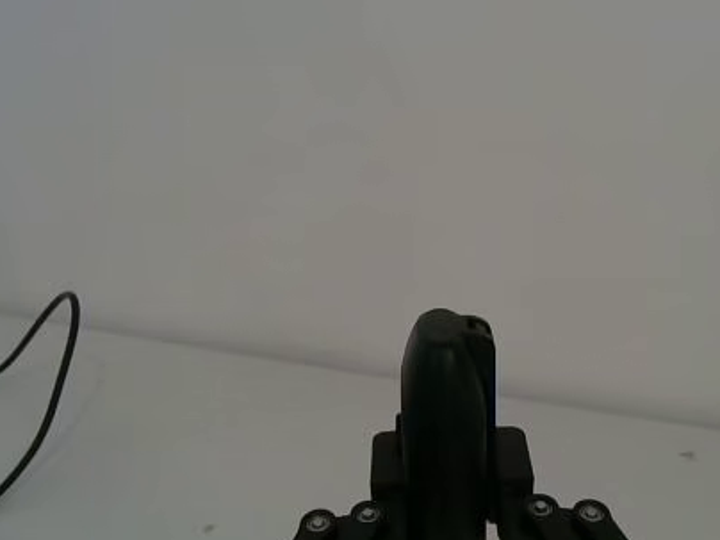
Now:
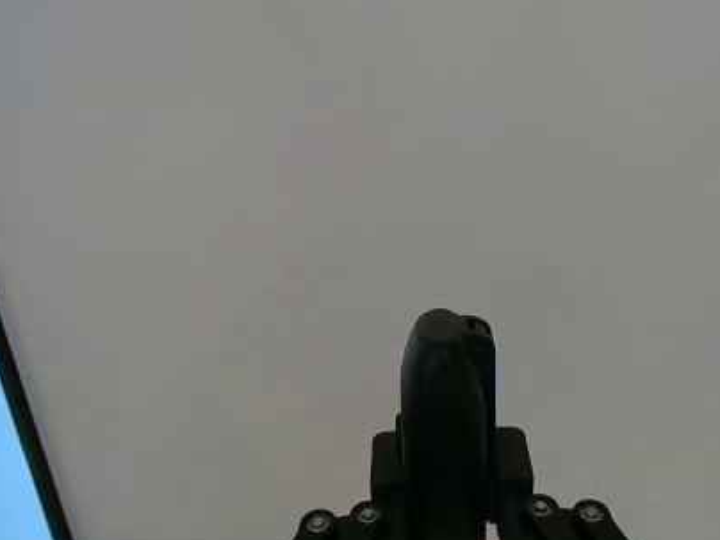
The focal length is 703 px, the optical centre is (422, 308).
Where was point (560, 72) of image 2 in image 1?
out of view
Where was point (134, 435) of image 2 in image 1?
out of view
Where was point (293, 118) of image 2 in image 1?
out of view
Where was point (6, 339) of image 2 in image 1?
out of view
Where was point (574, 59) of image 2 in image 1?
out of view
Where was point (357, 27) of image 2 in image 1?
out of view
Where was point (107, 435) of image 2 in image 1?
out of view
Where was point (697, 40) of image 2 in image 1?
out of view
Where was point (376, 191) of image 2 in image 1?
out of view
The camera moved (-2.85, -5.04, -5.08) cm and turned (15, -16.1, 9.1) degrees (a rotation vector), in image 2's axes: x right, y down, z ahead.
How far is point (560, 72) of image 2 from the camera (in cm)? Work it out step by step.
Match in image 1: out of view, so can't triangulate
Estimated depth ≈ 49.5 cm
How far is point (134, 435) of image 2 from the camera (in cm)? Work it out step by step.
Match in image 1: out of view, so can't triangulate
Estimated depth ≈ 77.3 cm
